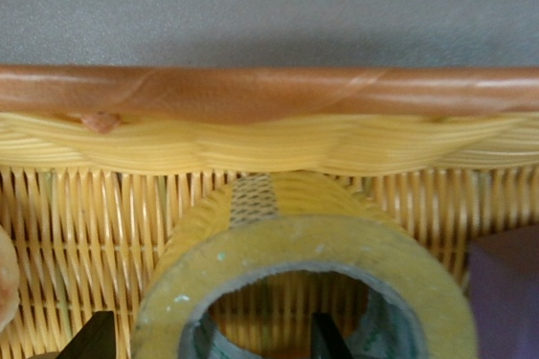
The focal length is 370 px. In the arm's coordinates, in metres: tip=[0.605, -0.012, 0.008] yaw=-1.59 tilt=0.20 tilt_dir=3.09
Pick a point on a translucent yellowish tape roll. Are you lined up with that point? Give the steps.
Translucent yellowish tape roll: at (308, 280)
Where the gripper would land: (212, 337)
Offset right in the picture ≈ 0.044 m
Offset up in the picture ≈ 0.022 m
Picture right, in the arm's axes = (cos(yaw), sin(yaw)) = (cos(-1.59), sin(-1.59)) = (-0.019, -1.000)
Picture up, in the arm's axes = (-sin(yaw), cos(yaw)) = (1.000, -0.019)
Move = offset right * picture right + offset up * picture up = 0.044 * (-0.019, -1.000) + 0.022 * (1.000, -0.019) = (0.021, -0.044) m
Goal = tip + move = (0.605, -0.012) + (0.021, -0.044) = (0.626, -0.056) m
Length of the move = sqrt(0.021^2 + (-0.044)^2) = 0.049 m
Lined up (within 0.02 m)? 0.049 >= 0.02, so no
